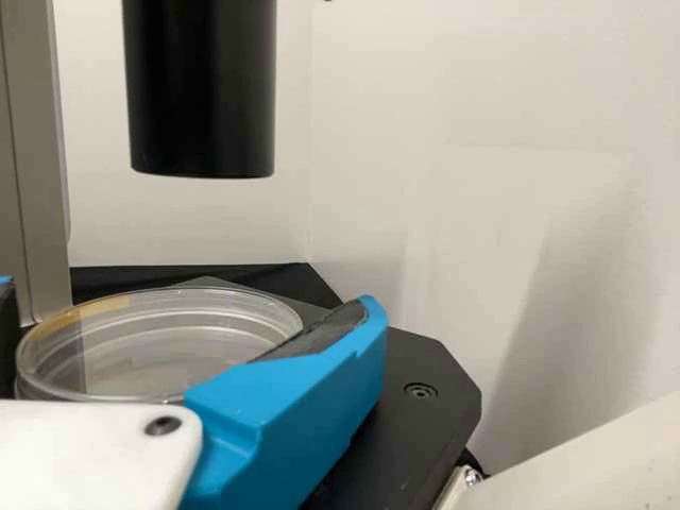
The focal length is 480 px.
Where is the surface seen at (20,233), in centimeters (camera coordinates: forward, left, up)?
(23.4, 15.5, 1.0)

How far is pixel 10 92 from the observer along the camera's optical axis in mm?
215

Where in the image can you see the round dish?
(160, 344)

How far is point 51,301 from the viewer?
0.809 feet

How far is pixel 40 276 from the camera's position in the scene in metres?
0.243

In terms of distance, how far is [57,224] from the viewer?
0.798ft

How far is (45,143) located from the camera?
0.756 feet

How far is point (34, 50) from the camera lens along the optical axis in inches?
8.59

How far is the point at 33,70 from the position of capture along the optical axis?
0.722 ft

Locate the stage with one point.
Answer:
(430, 366)

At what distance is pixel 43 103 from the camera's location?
22.6 cm
